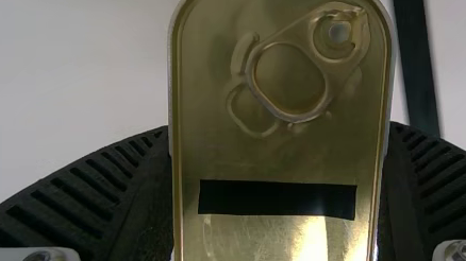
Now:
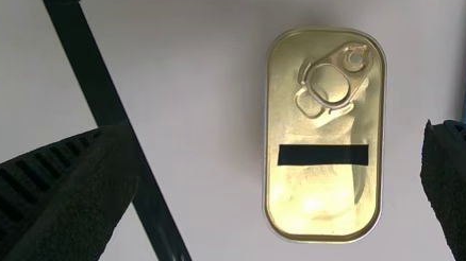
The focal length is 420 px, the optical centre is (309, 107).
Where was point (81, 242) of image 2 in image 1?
on the gripper
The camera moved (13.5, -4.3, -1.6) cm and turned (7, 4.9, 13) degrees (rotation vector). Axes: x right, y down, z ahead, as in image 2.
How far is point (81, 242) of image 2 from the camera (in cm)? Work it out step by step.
Same point in image 1: it moves with the camera, so can't triangulate
Estimated depth ≈ 8.6 cm
